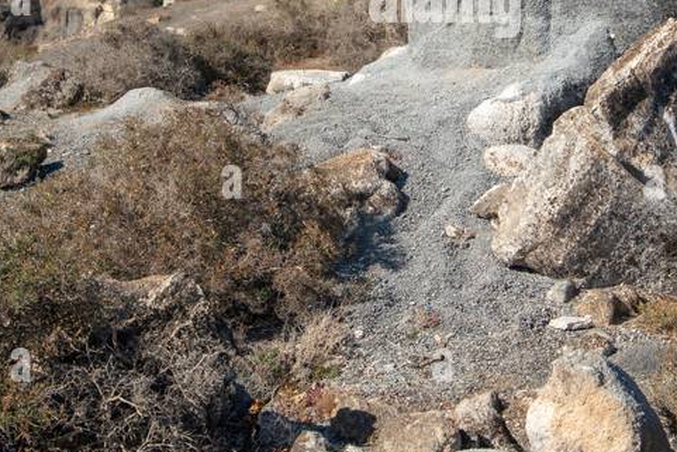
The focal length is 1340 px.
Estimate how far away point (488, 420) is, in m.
6.750
